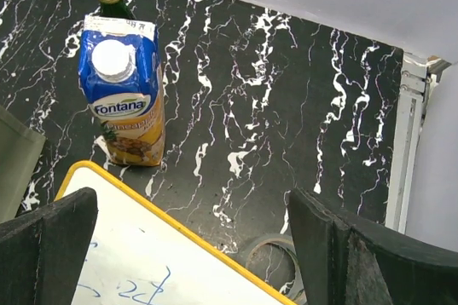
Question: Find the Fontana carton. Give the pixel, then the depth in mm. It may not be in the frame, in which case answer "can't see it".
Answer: (125, 93), 280 millimetres

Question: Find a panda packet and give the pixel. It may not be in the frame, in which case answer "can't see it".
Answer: can't see it

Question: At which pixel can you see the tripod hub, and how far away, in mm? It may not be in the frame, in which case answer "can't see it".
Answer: can't see it

